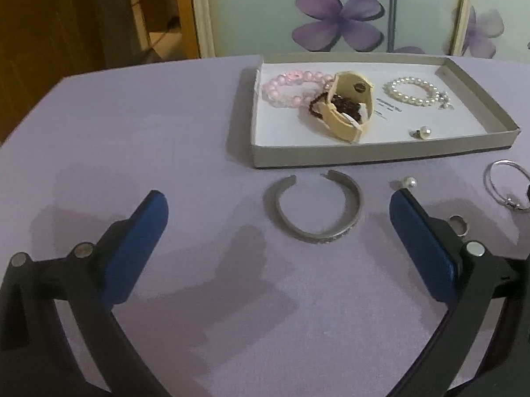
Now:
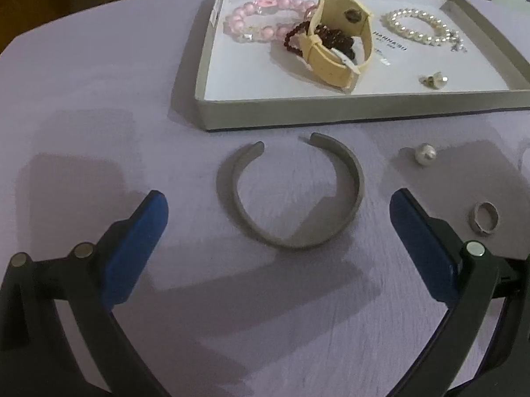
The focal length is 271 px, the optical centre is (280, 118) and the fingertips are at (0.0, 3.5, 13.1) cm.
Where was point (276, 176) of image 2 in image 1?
[303, 199]
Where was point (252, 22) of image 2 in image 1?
[284, 91]
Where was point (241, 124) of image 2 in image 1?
[280, 163]
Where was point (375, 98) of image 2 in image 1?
[374, 146]
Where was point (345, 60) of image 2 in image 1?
[353, 121]
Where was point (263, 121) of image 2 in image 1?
[295, 162]
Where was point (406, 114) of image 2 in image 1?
[398, 157]
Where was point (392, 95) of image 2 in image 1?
[388, 143]
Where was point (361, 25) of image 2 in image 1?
[366, 94]
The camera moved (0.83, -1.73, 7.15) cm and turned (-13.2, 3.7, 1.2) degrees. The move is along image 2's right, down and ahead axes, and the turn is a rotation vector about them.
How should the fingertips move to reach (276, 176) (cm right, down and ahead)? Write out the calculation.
In image 1: (303, 199)
Lens distortion: too large to triangulate
Depth: about 14.1 cm
Right of the camera = (x - centre x) * depth / focal length = (276 - 280) * 14.1 / 271 = -0.2 cm
Down from the camera = (y - centre y) * depth / focal length = (176 - 118) * 14.1 / 271 = 3.0 cm
From the fingertips = (right, down, depth) - fingertips = (-0.2, 3.0, 14.1) - (0.0, 3.5, 13.1) = (-0.2, -0.5, 1.0) cm
Between the fingers? maybe
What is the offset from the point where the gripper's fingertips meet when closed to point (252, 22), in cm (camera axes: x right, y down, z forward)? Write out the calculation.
In image 1: (284, 91)
Lens distortion: too large to triangulate
Depth: about 23.6 cm
Right of the camera: about -2.5 cm
Down from the camera: about -8.9 cm
From the fingertips = (right, down, depth) - fingertips = (-2.5, -8.9, 23.6) - (0.0, 3.5, 13.1) = (-2.5, -12.4, 10.5) cm
Between the fingers? no
